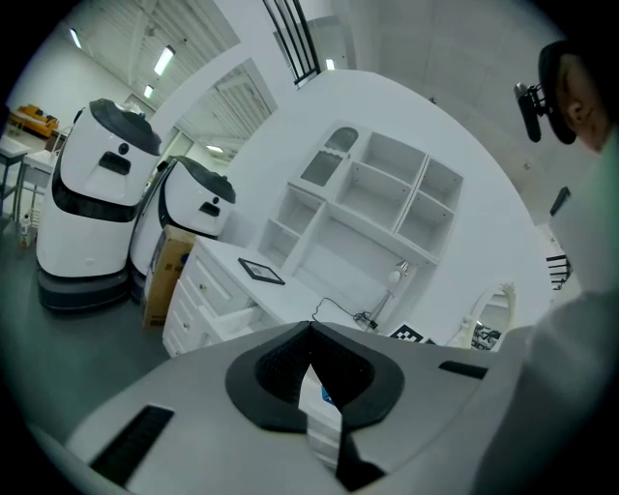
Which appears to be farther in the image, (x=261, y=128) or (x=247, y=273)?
(x=261, y=128)

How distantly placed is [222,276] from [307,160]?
2.753 feet

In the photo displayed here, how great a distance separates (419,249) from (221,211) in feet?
4.22

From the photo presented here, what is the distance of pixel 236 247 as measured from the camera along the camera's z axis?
0.78m

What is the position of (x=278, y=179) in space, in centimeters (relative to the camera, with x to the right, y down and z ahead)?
(-27.3, -61.7, 120.6)

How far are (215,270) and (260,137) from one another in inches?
65.91

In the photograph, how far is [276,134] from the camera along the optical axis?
1.34m

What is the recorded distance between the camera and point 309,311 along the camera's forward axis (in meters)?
0.57

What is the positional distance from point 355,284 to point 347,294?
0.08m

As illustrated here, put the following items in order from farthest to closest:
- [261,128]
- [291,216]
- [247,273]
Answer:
1. [261,128]
2. [291,216]
3. [247,273]

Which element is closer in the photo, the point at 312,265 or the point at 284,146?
the point at 312,265

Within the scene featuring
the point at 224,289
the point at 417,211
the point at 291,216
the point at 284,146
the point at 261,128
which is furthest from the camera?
the point at 261,128

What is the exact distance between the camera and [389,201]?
916 millimetres

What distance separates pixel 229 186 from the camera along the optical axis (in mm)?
946

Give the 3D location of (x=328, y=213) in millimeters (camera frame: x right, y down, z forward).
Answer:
(126, -230, 922)

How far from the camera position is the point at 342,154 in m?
0.80

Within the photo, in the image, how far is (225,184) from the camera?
91.0 centimetres

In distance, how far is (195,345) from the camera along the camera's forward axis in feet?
0.82

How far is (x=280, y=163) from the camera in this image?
4.038 ft

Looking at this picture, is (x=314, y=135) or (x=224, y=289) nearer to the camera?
(x=224, y=289)

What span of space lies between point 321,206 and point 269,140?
1.21 m

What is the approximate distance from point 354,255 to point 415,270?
400mm

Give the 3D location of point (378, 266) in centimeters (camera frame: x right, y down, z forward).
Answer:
(44.2, 11.2, 86.8)
